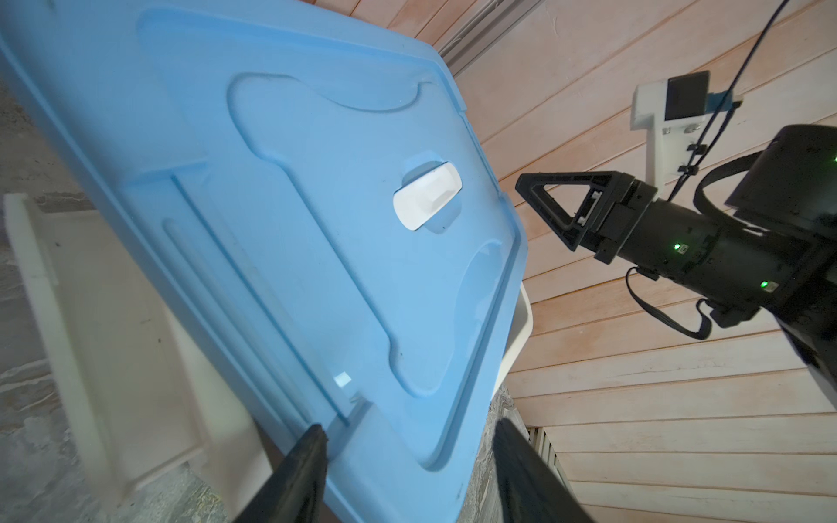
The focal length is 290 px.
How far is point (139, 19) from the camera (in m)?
0.10
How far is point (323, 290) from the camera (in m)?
0.12
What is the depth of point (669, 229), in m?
0.24
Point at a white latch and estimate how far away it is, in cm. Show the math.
Pixel: (425, 195)
Opposite edges: (415, 179), (440, 210)
Size in pixels = sqrt((440 - 415)^2 + (210 - 179)^2) = 40 px
Actual size: about 2.6 cm
Depth = focal length * actual size / size in pixels = 290 * 2.6 / 40 = 18.9 cm
